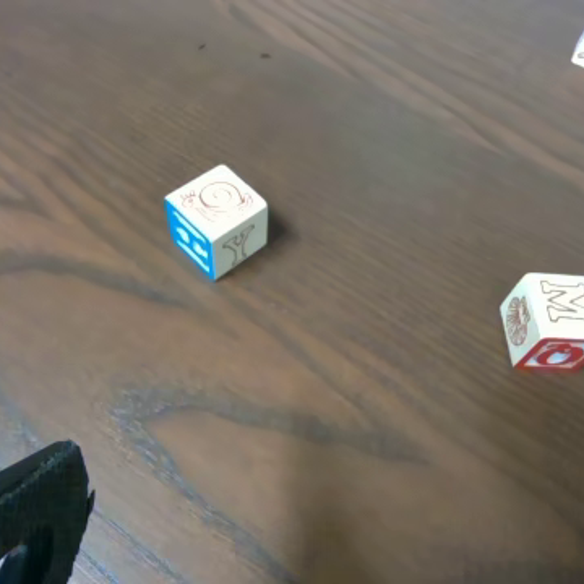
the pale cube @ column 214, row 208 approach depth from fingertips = 0.13 meters
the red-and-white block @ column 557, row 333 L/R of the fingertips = Right
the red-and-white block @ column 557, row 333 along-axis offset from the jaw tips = 0.10 meters
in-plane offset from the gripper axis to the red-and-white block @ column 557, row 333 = Right: 0.08 meters; down: 0.03 meters
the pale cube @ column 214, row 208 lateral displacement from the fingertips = Left: 0.05 meters
